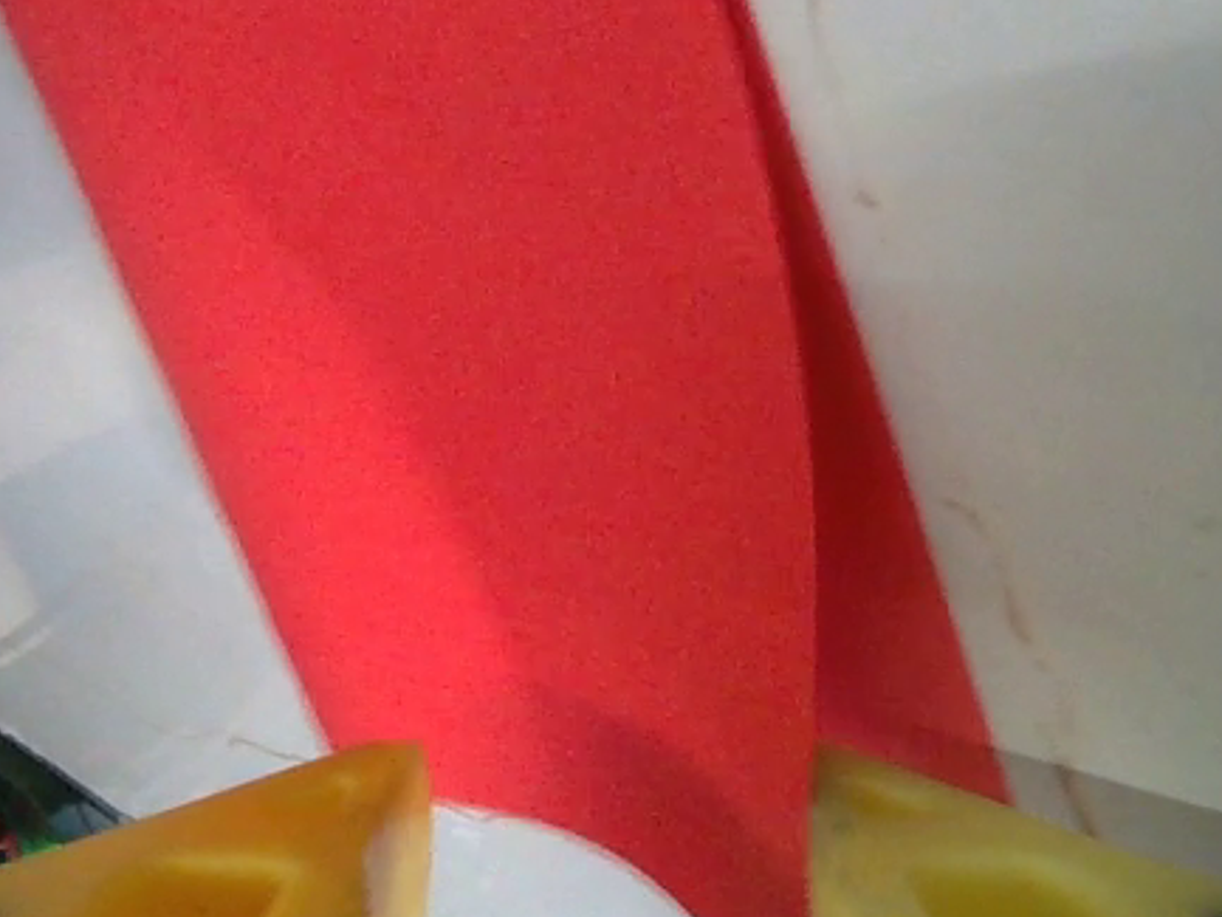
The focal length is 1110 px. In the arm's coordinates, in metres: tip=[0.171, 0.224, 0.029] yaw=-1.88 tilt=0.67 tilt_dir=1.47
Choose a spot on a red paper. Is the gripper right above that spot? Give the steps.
Red paper: at (402, 77)
Spot straight below the gripper: (715, 668)
Error right in the image ≈ -0.038 m
Error up in the image ≈ 0.049 m
Image right, in the arm's axes = (cos(yaw), sin(yaw)) = (cos(-1.88), sin(-1.88)) = (-0.304, -0.953)
Image up, in the arm's axes = (-sin(yaw), cos(yaw)) = (0.953, -0.304)
Move = error right × image right + error up × image up = -0.038 × (-0.304, -0.953) + 0.049 × (0.953, -0.304) = (0.058, 0.021) m
Target = tip + move = (0.171, 0.224) + (0.058, 0.021) = (0.229, 0.245) m
Length of the move = √(0.058² + 0.021²) = 0.062 m
Lined up (within 0.02 m)? 0.062 ≥ 0.02, so no
